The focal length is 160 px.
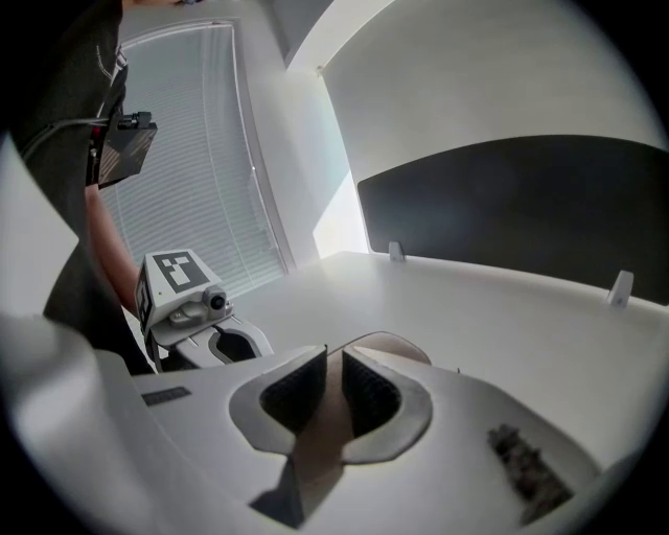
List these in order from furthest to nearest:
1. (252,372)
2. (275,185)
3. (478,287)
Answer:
(275,185), (478,287), (252,372)

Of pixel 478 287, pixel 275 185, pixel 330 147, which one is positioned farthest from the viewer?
pixel 330 147

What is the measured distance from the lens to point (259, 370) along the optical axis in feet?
0.218

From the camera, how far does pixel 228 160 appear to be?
1.561ft

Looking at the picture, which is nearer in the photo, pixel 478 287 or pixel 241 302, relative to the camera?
pixel 478 287

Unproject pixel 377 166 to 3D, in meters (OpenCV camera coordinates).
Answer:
(0.162, -0.397, 0.552)

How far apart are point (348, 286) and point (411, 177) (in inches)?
11.94

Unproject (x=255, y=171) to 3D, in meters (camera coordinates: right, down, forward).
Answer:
(-0.325, -0.380, 0.533)

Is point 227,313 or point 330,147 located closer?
point 227,313

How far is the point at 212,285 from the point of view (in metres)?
0.154

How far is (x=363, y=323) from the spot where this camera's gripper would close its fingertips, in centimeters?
16.4

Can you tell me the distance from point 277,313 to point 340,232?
51.1cm

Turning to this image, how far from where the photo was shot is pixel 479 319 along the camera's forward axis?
0.179 metres

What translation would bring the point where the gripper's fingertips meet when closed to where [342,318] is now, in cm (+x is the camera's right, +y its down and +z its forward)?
(1.7, 4.3, 17.9)

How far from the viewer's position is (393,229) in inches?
16.73

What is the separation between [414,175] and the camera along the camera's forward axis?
1.000 ft

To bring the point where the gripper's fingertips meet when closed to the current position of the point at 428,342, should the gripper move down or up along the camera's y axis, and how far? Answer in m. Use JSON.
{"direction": "down", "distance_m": 0.048}

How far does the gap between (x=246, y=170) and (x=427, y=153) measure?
0.655 metres

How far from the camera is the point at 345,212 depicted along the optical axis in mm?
751

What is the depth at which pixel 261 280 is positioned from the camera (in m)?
0.617

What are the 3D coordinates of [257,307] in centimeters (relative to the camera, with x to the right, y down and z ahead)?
(-22.8, 11.8, 41.9)

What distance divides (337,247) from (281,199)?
0.333 metres

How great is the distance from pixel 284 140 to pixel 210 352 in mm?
770

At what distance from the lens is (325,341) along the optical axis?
0.239m

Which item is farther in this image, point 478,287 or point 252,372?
point 478,287

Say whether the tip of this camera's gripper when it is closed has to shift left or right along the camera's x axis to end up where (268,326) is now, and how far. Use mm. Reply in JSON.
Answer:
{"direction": "left", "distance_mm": 145}

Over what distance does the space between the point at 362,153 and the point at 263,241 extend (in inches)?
21.80
